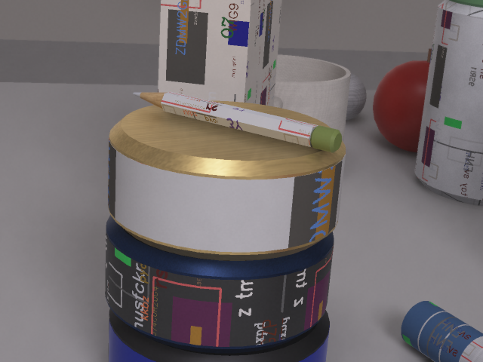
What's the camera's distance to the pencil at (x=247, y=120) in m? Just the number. 0.294
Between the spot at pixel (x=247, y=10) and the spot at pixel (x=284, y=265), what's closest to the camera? spot at pixel (x=284, y=265)
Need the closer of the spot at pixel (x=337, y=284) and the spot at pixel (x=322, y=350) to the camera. spot at pixel (x=322, y=350)
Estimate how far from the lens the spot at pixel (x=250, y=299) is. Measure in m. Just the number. 0.280
